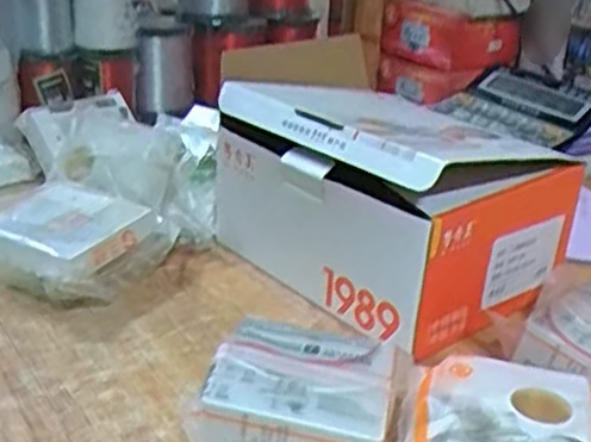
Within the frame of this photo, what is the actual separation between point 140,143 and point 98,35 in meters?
0.300

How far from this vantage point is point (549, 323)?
0.437 meters

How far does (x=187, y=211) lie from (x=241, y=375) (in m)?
0.227

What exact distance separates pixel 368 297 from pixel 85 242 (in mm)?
183

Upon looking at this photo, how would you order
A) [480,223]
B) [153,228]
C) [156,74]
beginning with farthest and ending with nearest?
[156,74], [153,228], [480,223]

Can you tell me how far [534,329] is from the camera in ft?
1.435

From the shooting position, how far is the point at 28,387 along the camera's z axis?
16.59 inches

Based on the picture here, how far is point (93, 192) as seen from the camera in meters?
0.547

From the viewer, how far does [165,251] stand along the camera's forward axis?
546 millimetres

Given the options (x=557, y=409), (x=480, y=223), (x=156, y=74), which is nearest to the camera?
(x=557, y=409)

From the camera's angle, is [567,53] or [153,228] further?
[567,53]

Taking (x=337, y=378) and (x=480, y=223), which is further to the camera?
(x=480, y=223)

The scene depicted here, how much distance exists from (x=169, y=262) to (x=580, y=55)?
561 millimetres

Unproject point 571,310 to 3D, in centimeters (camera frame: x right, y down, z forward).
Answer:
(15.9, 5.2, 44.8)

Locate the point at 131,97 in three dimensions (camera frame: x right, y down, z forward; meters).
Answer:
(-0.183, -0.138, 0.860)

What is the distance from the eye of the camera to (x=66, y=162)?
22.49 inches

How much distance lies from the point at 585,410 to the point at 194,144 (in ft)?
1.147

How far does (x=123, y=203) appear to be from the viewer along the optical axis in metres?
0.545

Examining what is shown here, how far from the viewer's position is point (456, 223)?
0.443m

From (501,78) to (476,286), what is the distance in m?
0.412

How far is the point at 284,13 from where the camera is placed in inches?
37.97

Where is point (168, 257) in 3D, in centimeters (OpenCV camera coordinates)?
(-9.1, 2.6, 55.1)

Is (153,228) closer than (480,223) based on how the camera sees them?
No
